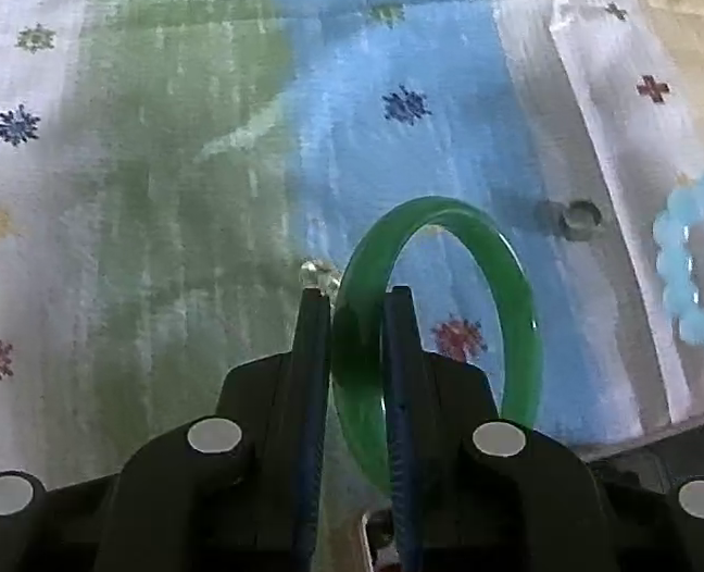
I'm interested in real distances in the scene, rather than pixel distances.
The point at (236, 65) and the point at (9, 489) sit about 10.8 inches from each other.
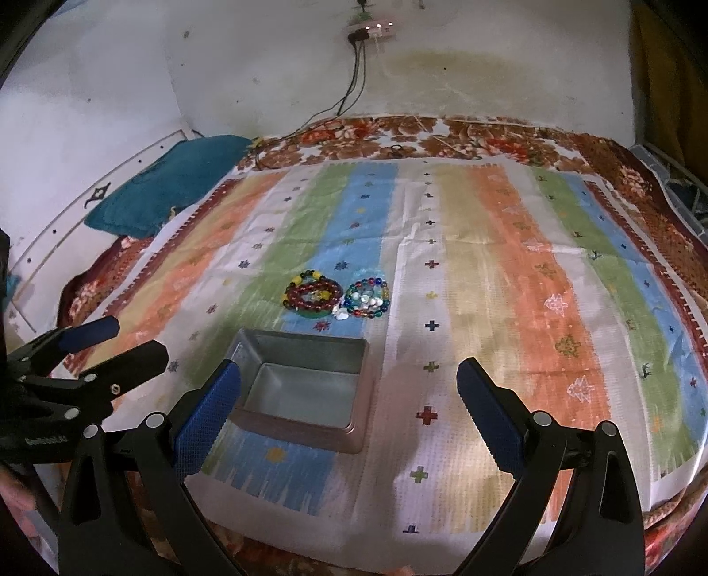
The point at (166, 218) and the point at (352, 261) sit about 25.0 inches from each other.
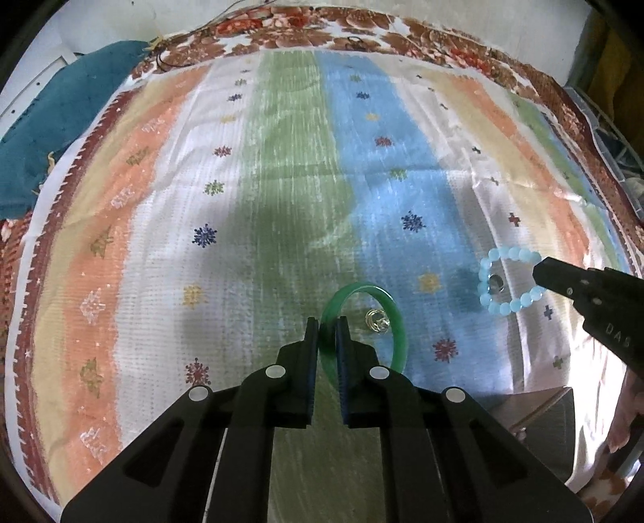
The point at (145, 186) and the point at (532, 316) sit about 17.2 inches from each other.
